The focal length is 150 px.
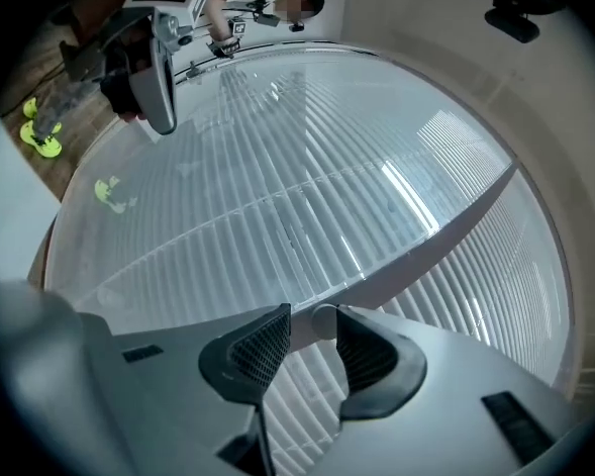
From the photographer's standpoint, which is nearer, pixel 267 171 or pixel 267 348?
pixel 267 348

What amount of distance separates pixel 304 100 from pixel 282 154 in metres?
0.206

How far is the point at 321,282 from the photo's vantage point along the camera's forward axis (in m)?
0.171

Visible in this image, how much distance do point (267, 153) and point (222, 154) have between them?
0.089m

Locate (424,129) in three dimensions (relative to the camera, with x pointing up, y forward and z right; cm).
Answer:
(26.3, 24.9, 31.0)

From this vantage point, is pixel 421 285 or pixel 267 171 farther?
pixel 267 171

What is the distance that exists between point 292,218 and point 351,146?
0.176m

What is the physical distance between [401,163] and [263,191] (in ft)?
0.806

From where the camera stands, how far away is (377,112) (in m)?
0.268

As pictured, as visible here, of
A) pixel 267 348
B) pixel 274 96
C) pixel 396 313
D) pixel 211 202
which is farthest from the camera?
pixel 274 96

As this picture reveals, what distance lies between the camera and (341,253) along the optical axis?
0.181m

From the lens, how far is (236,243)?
19.5 centimetres

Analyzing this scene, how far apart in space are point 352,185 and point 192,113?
0.501 metres

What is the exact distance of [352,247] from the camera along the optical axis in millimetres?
182

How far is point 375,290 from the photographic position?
15.8 centimetres

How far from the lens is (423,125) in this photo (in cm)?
25.4

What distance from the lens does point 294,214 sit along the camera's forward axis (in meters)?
0.202

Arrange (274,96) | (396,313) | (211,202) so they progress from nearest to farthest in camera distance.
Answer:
(396,313) → (211,202) → (274,96)

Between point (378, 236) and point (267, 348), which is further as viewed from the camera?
point (378, 236)

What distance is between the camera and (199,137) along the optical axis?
0.903ft

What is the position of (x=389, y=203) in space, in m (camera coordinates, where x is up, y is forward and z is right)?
(0.049, 0.197, 0.134)

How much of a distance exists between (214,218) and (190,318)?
140 mm

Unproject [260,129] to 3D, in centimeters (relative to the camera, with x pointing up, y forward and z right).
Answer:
(21.6, 26.3, -7.8)
